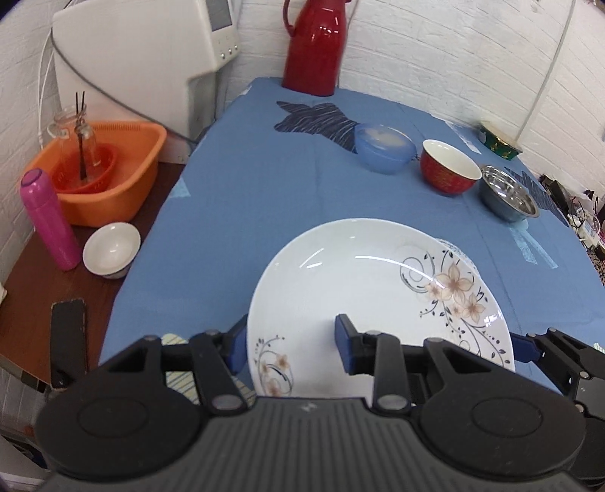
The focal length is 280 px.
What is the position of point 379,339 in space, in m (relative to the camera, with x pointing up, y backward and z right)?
(-0.032, -0.098, 0.024)

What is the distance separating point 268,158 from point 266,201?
94mm

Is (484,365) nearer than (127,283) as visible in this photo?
Yes

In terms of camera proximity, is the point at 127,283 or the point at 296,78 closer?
the point at 127,283

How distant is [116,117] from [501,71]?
1.08 meters

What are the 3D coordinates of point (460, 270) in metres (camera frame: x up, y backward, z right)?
(-0.013, -0.187, 0.109)

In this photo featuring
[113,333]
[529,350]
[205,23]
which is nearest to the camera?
[529,350]

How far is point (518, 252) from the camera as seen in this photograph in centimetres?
36.4

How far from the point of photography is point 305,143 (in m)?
0.42

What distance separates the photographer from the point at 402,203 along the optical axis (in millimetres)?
366

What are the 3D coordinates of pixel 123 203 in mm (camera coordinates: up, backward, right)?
(85, -407, -330)

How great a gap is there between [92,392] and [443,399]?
0.09 m

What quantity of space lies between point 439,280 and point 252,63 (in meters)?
0.74

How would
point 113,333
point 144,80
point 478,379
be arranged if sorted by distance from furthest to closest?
point 144,80, point 113,333, point 478,379

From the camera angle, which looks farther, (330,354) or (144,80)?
(144,80)

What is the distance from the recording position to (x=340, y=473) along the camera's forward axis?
0.130ft

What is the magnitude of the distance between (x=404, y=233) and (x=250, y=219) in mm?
167

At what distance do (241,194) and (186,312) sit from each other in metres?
0.16

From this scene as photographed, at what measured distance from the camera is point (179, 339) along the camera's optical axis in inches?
7.69

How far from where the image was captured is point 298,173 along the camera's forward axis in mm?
362

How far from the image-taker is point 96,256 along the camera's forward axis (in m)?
0.37

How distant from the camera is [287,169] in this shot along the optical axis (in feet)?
1.19

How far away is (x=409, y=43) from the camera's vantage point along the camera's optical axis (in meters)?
0.58
